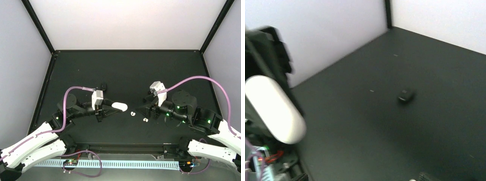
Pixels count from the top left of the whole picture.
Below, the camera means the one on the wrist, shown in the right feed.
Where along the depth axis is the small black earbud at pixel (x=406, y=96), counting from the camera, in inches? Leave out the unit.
20.7
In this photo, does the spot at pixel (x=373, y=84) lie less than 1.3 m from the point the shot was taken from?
yes
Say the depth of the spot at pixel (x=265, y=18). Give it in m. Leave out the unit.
0.582
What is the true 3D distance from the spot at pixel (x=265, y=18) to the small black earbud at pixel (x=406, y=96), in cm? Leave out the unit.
57.6
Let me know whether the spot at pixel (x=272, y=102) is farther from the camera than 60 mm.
yes
